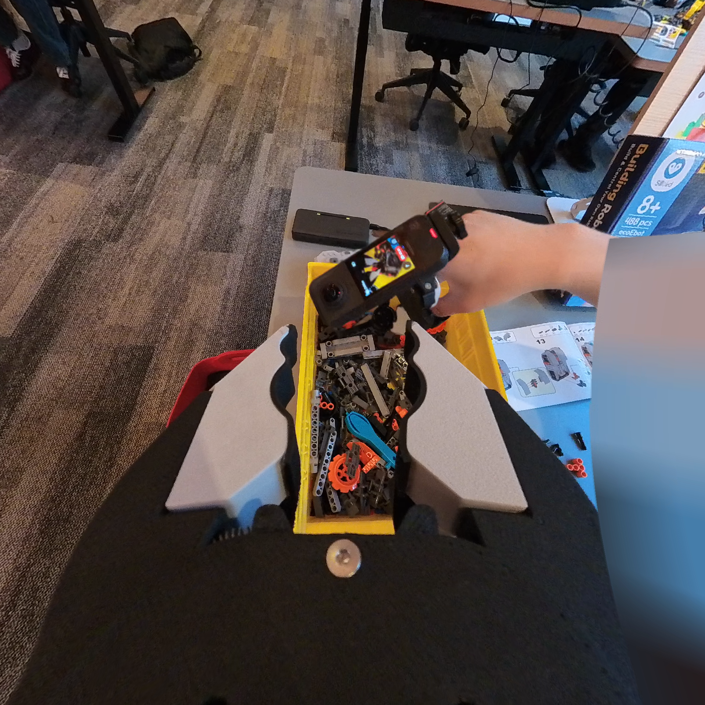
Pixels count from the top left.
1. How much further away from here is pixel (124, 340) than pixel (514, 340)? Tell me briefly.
Around 2.2 feet deeper.
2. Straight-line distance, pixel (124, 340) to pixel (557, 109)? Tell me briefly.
About 8.5 feet apart.
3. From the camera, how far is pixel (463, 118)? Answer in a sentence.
It's roughly 6.8 feet from the lens.
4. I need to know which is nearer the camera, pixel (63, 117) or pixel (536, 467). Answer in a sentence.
Pixel (536, 467) is nearer.
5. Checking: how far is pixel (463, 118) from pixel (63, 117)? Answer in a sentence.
That's roughly 8.1 feet.
